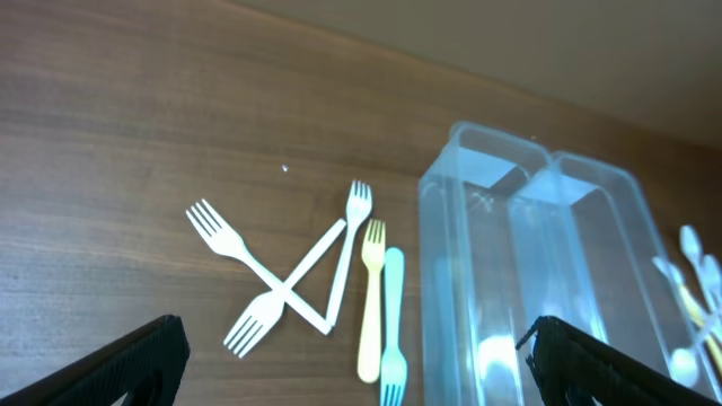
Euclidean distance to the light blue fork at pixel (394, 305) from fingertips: 28.6 cm
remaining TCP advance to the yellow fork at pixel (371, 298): 21.4 cm
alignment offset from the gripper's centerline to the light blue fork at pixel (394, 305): Right: 3.4 cm and down: 18.3 cm
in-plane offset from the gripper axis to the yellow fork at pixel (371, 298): Right: 1.1 cm and down: 17.1 cm
